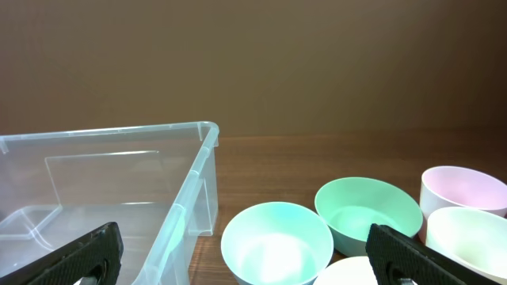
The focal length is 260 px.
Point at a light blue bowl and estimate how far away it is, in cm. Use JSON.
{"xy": [276, 242], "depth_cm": 32.4}
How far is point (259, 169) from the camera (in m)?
0.496
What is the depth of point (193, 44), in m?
0.555
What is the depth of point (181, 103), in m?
0.618
